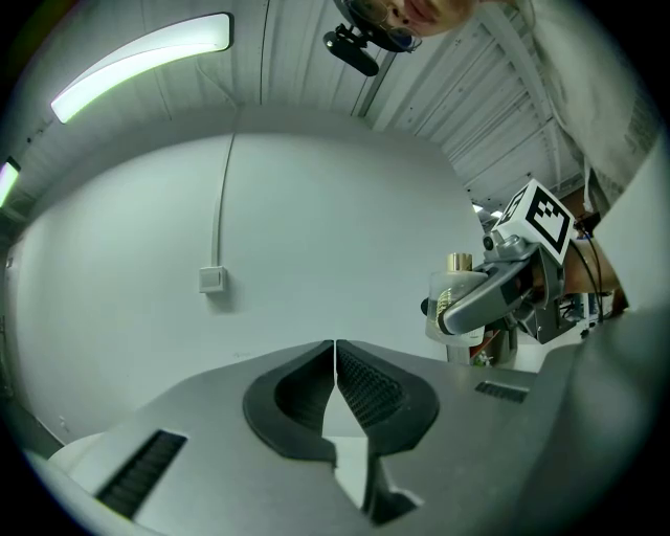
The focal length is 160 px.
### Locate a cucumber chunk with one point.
I can't spot any cucumber chunk.

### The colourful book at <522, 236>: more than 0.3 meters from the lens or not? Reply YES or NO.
I can't answer that: there isn't a colourful book in the photo.

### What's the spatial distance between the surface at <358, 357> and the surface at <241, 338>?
0.563 meters

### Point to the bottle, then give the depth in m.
<443, 288>, 0.136 meters

